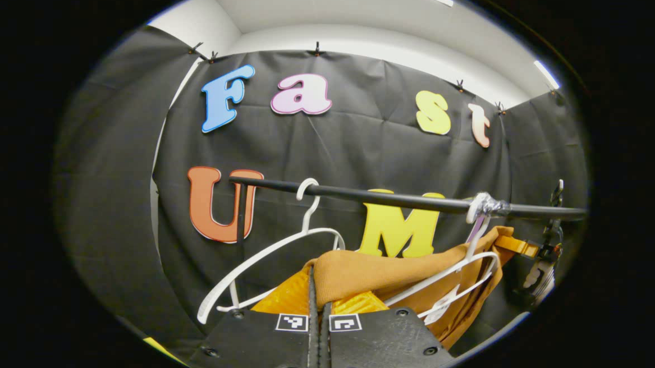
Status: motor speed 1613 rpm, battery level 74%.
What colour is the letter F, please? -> The letter F is blue.
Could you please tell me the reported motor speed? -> 1613 rpm
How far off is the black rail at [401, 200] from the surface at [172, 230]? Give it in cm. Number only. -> 76.3
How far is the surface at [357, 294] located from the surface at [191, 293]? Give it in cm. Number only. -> 87.8
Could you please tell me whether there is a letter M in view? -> Yes, there is.
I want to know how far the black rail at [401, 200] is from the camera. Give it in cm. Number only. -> 17.9
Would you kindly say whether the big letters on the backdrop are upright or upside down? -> Upright
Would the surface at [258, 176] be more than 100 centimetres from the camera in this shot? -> No.
